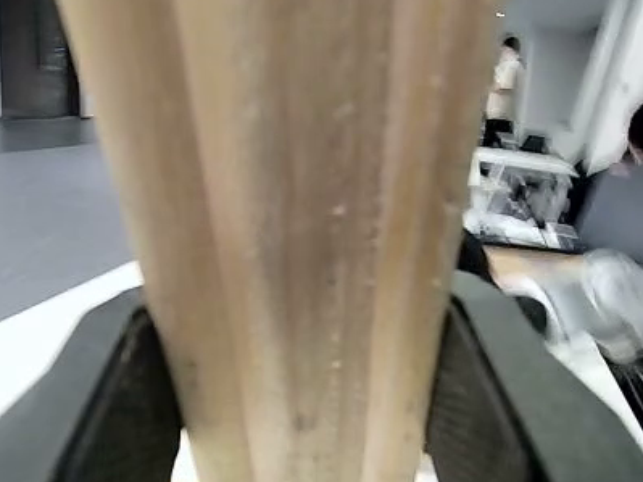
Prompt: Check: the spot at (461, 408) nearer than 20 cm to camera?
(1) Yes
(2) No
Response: (1)

